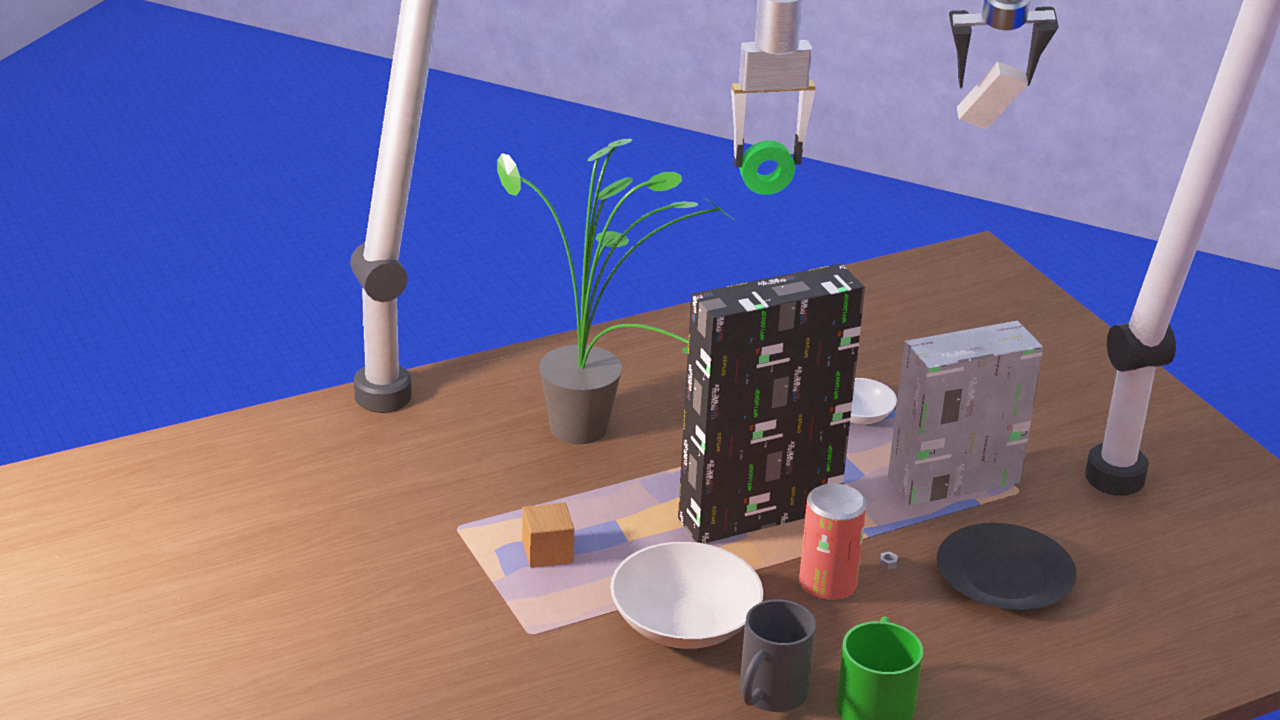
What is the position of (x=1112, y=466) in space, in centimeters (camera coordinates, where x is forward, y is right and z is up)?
(259.4, 57.6, -13.0)

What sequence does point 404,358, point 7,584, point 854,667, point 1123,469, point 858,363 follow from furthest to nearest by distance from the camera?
point 404,358, point 858,363, point 1123,469, point 7,584, point 854,667

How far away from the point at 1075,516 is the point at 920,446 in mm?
215

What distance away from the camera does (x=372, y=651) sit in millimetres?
2310

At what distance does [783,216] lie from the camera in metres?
4.997

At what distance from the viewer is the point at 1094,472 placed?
2.602m

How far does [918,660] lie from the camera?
7.235 ft

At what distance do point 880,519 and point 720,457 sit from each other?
0.240 meters

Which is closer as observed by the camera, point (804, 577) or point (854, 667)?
point (854, 667)

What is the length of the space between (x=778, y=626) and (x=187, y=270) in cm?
270.9

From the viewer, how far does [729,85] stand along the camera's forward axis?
5.245 metres

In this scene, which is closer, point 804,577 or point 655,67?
point 804,577

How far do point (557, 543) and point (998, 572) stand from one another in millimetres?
511

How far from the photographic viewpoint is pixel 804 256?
15.890 feet

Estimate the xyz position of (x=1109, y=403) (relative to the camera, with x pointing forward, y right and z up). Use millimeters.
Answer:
(2773, 611, -57)

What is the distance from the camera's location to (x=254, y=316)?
4540 millimetres

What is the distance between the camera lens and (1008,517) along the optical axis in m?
2.557
